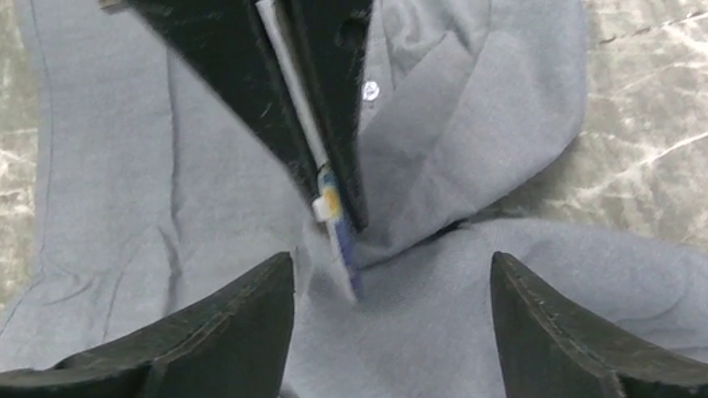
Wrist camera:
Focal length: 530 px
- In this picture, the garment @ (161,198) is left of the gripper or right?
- Left
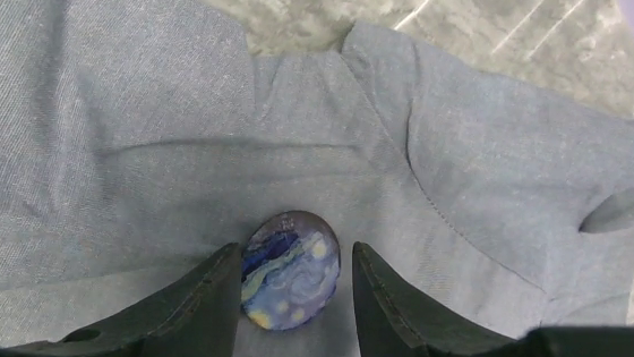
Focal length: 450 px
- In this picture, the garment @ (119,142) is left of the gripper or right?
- Left
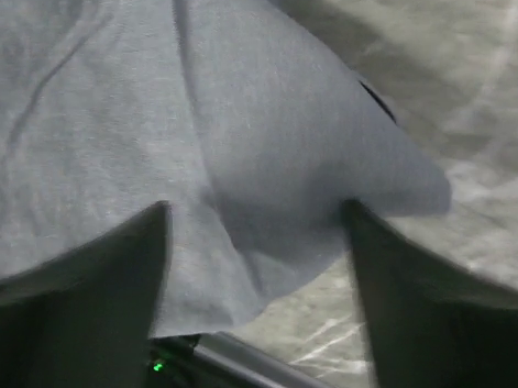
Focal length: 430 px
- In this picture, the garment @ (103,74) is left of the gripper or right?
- Left
